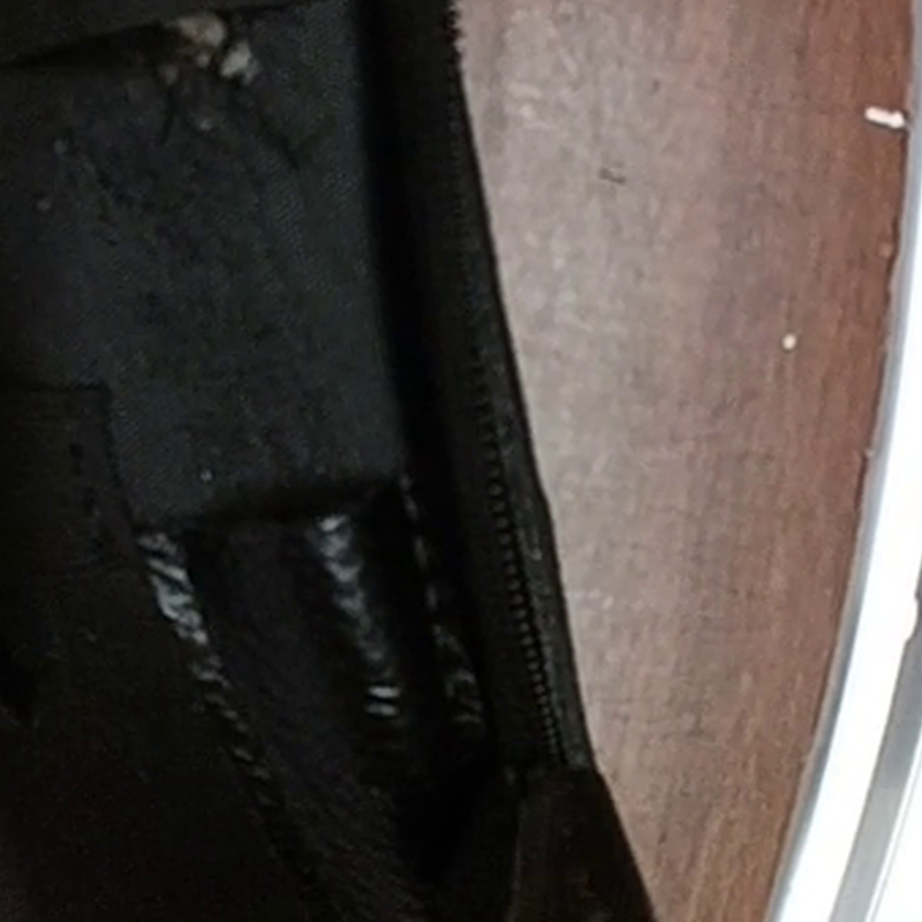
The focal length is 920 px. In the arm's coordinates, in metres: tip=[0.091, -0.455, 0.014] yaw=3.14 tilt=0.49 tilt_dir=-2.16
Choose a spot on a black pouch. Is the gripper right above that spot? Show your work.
Black pouch: at (101, 596)
Spot straight below the gripper: (519, 775)
Gap right in the image ≈ -0.044 m
Gap up in the image ≈ 0.028 m
Image right, in the arm's axes = (cos(yaw), sin(yaw)) = (cos(3.14), sin(3.14)) = (-1.000, 0.002)
Image up, in the arm's axes = (-sin(yaw), cos(yaw)) = (-0.002, -1.000)
Move = gap right · image right + gap up · image up = -0.044 · (-1.000, 0.002) + 0.028 · (-0.002, -1.000) = (0.044, -0.028) m
Target = tip + move = (0.091, -0.455) + (0.044, -0.028) = (0.135, -0.483) m
Length of the move = √(0.044² + (-0.028)²) = 0.052 m
Lined up (within 0.02 m)? 0.052 ≥ 0.02, so no
